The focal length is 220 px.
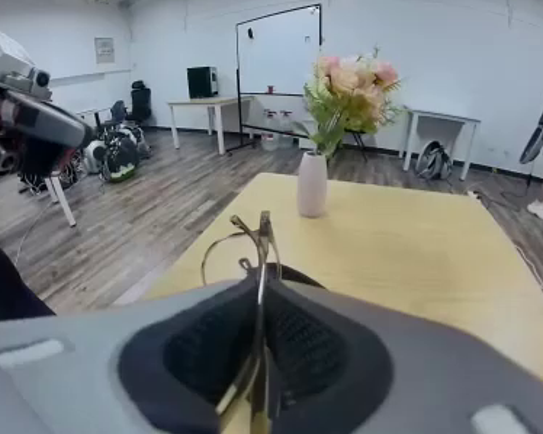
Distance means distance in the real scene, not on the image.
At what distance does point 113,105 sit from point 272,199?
5.098 meters

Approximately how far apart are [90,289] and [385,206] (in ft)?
5.114

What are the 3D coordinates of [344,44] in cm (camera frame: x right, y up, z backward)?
(106.0, 233.9, -236.2)

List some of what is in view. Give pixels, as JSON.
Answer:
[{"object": "thin wire glasses", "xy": [262, 296]}]

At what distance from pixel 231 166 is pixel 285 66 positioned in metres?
1.358

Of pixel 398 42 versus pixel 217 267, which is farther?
pixel 398 42

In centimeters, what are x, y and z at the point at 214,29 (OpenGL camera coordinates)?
(-100.6, 323.7, -287.8)

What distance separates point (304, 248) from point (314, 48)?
2.170 meters

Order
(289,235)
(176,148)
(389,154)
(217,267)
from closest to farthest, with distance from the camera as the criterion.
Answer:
1. (217,267)
2. (289,235)
3. (389,154)
4. (176,148)

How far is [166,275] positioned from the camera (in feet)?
1.077

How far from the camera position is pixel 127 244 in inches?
57.08

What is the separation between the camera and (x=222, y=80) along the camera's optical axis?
10.910ft

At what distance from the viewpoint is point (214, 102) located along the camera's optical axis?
2.607m

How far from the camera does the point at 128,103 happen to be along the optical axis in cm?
419.3

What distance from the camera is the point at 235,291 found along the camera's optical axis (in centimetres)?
10.5

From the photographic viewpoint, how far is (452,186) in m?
2.084

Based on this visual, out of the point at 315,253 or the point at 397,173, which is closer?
the point at 315,253

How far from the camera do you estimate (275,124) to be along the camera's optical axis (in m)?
3.159
